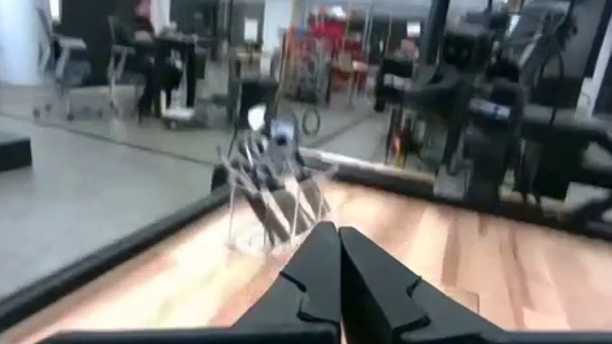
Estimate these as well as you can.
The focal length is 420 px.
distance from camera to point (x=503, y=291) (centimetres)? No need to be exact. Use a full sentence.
The camera sees point (x=503, y=291) at a depth of 48 cm.
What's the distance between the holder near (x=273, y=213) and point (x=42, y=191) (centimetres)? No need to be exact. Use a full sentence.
From the holder near (x=273, y=213) to point (x=42, y=191) it is 269 cm.
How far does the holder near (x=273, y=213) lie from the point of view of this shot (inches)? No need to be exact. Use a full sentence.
The holder near (x=273, y=213) is at a depth of 21 in.
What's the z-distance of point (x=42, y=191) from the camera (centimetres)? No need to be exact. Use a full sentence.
Point (x=42, y=191) sits 266 cm from the camera.
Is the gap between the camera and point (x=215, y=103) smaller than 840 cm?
Yes
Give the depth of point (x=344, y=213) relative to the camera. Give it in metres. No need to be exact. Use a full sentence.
Point (x=344, y=213) sits 0.65 m from the camera.
